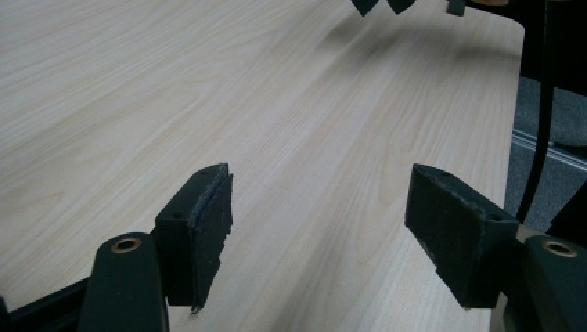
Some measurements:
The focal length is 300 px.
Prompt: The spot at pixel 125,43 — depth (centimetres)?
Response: It's roughly 27.8 cm from the lens.

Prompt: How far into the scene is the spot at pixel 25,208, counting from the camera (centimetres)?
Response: Approximately 16.9 cm.

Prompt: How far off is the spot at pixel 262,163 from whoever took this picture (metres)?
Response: About 0.201 m.

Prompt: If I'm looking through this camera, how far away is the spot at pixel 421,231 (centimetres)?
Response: Its depth is about 9.3 cm.

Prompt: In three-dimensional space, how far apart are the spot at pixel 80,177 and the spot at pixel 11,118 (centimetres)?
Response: Looks like 8.3 cm.

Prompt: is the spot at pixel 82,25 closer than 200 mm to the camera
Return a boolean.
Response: False

